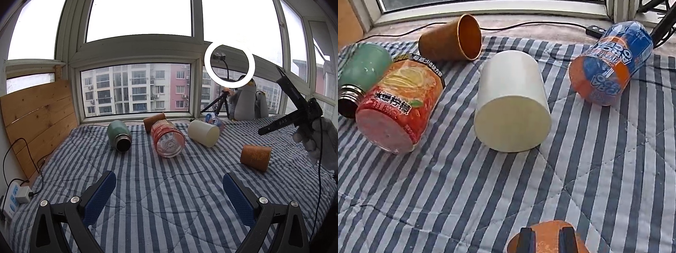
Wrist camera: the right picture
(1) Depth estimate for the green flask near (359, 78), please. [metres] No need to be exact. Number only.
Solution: 0.32
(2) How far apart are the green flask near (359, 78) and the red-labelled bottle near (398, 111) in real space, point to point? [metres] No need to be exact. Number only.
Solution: 0.17
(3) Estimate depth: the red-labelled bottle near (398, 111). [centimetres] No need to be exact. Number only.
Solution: 24
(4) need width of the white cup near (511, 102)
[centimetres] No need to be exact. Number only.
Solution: 6
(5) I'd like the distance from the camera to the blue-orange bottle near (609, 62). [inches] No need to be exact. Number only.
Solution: 10
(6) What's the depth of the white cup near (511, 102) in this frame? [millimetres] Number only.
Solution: 231
